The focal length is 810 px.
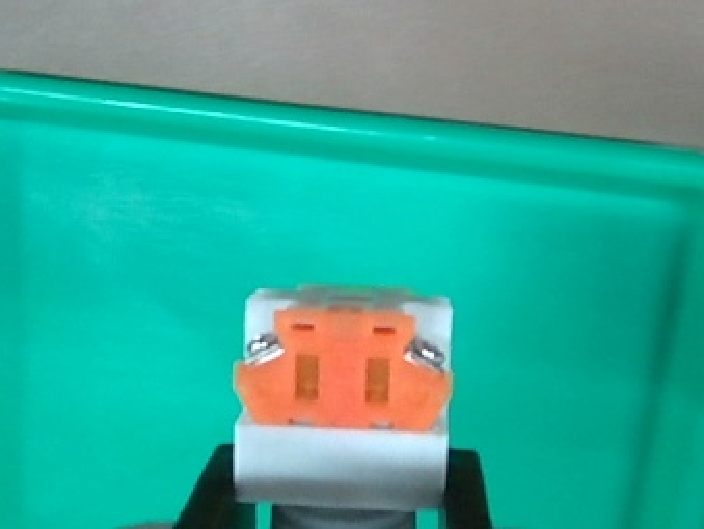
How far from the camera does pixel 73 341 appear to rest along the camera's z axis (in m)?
0.36

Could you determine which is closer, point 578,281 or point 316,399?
point 316,399

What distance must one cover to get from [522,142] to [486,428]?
0.404 feet

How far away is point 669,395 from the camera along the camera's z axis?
0.31 meters

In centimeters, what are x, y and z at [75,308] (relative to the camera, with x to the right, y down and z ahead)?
(-11.7, 1.8, 35.2)

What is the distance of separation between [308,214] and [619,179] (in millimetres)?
120

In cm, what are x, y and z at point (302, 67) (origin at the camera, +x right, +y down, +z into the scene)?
(-1.9, -7.6, 30.6)

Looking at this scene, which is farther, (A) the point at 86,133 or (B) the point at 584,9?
(A) the point at 86,133

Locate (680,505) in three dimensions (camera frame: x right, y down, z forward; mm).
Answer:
(126, 92, 306)

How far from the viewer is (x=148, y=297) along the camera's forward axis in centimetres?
34.4

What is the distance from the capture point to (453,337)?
1.058 ft

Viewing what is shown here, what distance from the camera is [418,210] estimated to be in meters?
0.31

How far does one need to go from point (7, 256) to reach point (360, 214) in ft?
0.51

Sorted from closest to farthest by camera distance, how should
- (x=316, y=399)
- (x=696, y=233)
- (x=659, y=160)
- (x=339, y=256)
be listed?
(x=316, y=399) < (x=659, y=160) < (x=696, y=233) < (x=339, y=256)

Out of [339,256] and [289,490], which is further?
[339,256]

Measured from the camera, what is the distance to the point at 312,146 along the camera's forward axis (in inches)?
12.16

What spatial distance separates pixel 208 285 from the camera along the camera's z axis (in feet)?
1.10

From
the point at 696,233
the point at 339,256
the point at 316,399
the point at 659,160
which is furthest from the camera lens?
the point at 339,256

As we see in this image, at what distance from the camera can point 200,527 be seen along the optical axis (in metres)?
0.13

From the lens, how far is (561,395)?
32.0 centimetres

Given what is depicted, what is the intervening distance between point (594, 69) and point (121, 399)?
24.1 centimetres

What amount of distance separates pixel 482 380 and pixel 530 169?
0.09 m

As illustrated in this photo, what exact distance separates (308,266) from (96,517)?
0.528 feet
